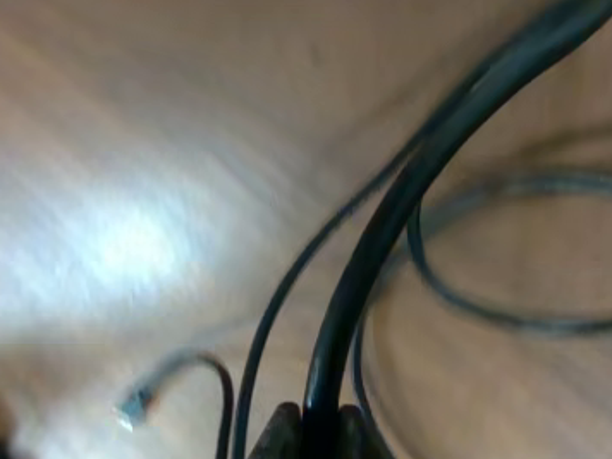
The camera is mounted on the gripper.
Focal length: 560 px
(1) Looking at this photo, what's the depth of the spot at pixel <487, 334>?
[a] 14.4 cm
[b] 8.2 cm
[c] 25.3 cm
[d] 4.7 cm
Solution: c
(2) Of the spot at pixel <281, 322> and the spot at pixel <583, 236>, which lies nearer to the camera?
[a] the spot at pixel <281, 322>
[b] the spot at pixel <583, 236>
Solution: b
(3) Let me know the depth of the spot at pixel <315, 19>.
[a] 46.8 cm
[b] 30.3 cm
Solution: b
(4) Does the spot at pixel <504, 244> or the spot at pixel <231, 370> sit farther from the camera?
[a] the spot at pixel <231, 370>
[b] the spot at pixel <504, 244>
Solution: a
